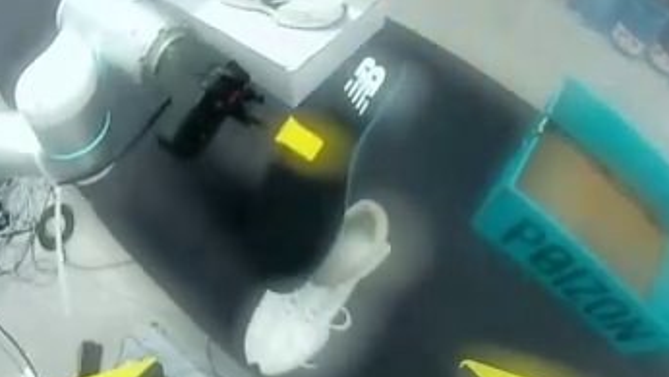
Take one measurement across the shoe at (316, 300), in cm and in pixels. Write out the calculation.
True size ≈ 26.4 cm
Endpoints: (253, 364), (388, 229)
Apparent size = √((388 - 253)² + (364 - 229)²) = 191 px
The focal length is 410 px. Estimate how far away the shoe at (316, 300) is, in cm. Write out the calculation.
Distance = focal length × true size / apparent size = 410 × 26.4 / 191 = 56.7 cm
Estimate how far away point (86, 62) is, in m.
0.37
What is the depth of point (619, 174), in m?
0.63
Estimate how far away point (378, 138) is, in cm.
70.3
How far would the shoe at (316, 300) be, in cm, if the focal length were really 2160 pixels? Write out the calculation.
Distance = focal length × true size / apparent size = 2160 × 26.4 / 191 = 298.6 cm
